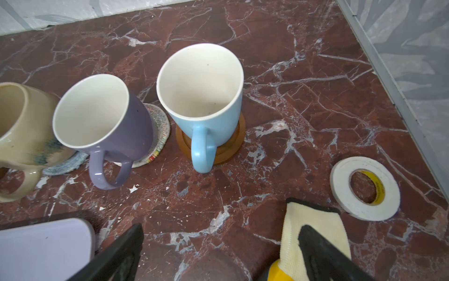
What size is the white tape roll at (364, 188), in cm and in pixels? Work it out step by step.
Real span ≈ 7.2 cm
Edges: (365, 157), (365, 219)
Span in the image = 219 - 157 = 62 px
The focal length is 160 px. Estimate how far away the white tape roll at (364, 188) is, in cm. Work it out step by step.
Distance = focal length · real span / span in the image = 160 · 7.2 / 62 = 18.6 cm
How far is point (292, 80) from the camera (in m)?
0.272
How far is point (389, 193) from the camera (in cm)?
19.0
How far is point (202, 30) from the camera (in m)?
0.336
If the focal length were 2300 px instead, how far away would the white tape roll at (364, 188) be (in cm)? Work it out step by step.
Distance = focal length · real span / span in the image = 2300 · 7.2 / 62 = 267.1 cm
